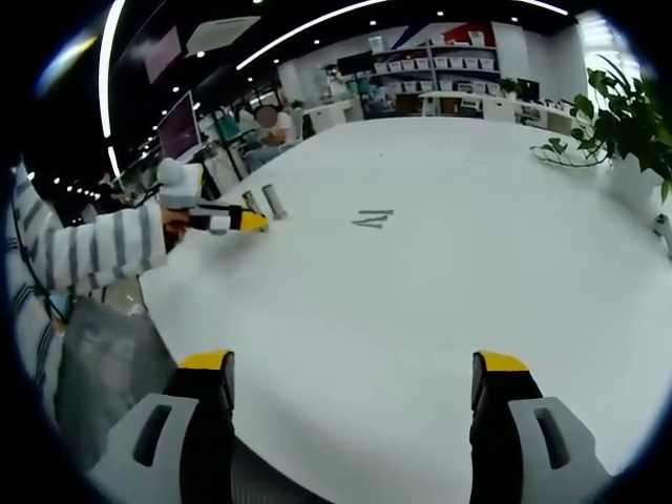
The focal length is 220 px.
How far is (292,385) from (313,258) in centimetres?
15.8

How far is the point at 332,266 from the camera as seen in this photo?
0.262 meters

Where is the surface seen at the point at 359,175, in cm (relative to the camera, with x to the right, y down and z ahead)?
(2.7, -16.8, 44.0)

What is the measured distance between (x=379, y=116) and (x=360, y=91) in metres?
0.611

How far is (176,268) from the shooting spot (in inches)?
14.60

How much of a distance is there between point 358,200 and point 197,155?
62.3 centimetres

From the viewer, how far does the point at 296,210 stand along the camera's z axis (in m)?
0.392

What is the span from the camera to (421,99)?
3.842 metres

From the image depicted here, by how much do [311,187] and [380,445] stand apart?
45.5cm

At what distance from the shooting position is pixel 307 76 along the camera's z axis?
4138 millimetres

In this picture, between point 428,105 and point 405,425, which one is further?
point 428,105

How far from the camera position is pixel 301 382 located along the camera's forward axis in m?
0.164

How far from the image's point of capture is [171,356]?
0.208 m

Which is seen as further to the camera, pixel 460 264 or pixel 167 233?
pixel 167 233

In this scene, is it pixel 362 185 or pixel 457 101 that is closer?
pixel 362 185

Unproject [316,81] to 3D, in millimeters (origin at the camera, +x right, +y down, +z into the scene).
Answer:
(-737, -4327, 4205)

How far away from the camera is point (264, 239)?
1.135 ft
